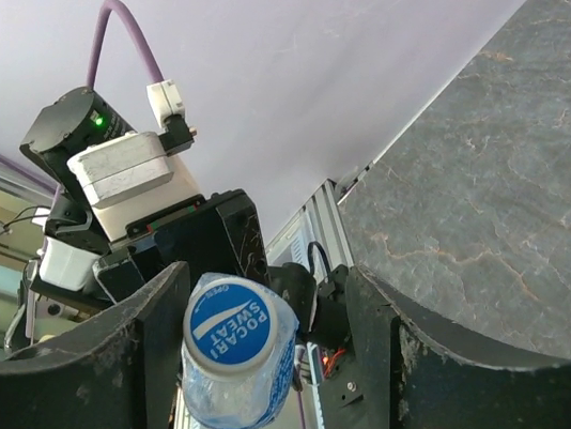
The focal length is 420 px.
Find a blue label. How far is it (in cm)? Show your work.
Position in the image: (230, 317)
Edges: (189, 324), (269, 324)
Apparent size = 269 - 189 = 80 px
True size ≈ 2.5 cm
Depth = focal length × true size / apparent size = 420 × 2.5 / 80 = 13.1 cm
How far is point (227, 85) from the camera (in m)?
0.664
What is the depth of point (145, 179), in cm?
20.7
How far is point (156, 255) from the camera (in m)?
0.243
